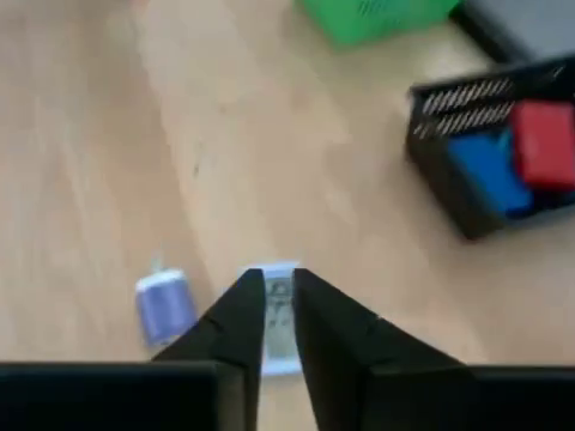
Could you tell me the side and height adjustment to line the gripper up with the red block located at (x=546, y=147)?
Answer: 20.0cm right, 0.8cm up
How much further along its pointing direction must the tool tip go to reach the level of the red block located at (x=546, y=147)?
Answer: 16.8cm
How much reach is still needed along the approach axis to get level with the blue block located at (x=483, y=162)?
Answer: 17.5cm
